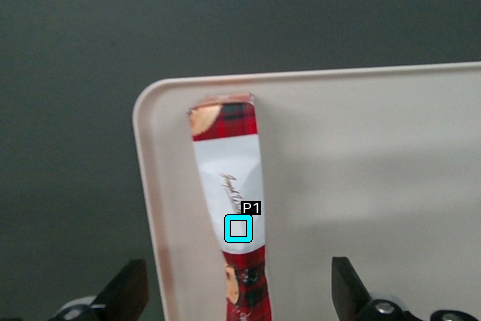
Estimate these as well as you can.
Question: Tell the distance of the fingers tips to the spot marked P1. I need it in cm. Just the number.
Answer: 3.9

